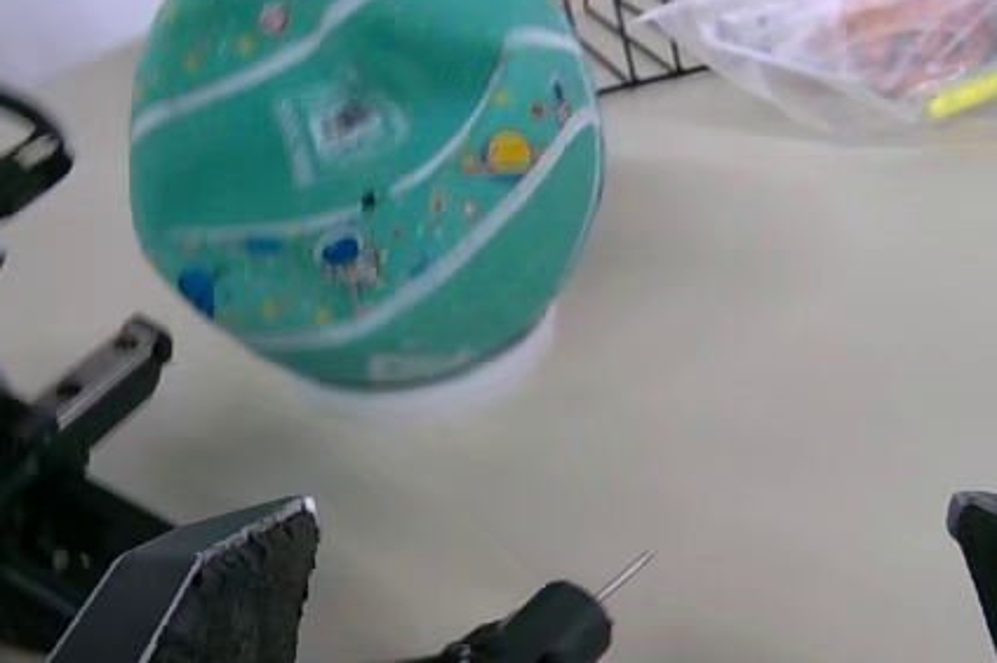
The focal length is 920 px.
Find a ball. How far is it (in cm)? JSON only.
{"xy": [370, 135], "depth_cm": 28.0}
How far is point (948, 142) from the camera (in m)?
0.440
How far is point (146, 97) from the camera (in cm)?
29.4
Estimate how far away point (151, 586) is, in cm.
7.0
